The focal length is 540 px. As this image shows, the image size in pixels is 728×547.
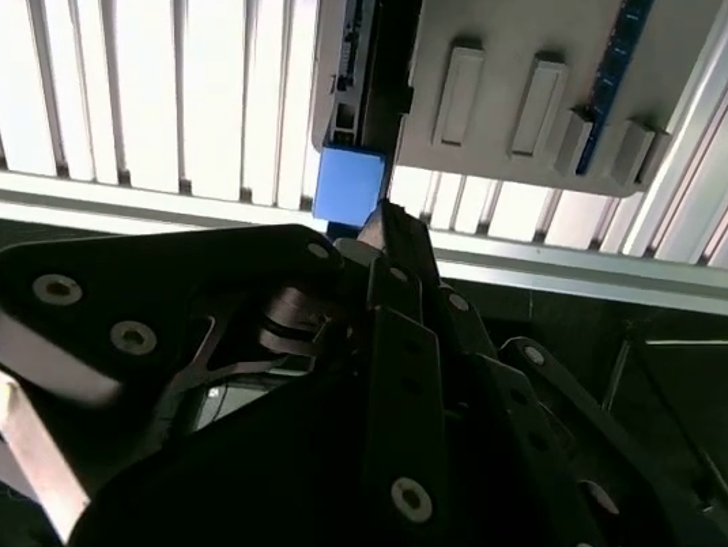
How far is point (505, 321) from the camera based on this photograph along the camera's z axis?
1.40 m

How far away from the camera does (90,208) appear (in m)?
0.36

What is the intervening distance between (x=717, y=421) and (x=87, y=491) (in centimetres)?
171.3

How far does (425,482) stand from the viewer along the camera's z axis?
2.65 inches

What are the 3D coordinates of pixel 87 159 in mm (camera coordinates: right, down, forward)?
(-176, -72, 339)

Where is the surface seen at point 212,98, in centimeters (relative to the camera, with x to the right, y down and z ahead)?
(-9.0, -10.4, 31.8)

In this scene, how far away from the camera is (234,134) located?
0.33m

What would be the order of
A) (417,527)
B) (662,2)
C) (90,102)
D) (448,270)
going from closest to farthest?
1. (417,527)
2. (662,2)
3. (90,102)
4. (448,270)

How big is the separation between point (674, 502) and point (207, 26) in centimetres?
30.3

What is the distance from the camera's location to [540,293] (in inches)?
53.47

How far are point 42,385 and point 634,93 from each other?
1.070ft

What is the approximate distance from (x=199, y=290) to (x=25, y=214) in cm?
33.8

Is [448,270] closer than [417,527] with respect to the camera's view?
No

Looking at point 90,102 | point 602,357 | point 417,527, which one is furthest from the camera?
point 602,357

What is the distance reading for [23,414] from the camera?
0.07 metres

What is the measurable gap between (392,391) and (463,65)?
0.25m

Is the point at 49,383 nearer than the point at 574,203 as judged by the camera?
Yes

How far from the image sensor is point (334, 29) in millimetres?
291

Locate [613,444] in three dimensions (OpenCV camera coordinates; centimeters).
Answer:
(4.7, 3.2, 10.2)

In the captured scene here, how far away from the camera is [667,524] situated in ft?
0.29

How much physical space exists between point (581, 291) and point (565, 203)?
0.07 meters

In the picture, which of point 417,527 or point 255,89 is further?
point 255,89

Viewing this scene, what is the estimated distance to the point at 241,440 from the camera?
69 mm
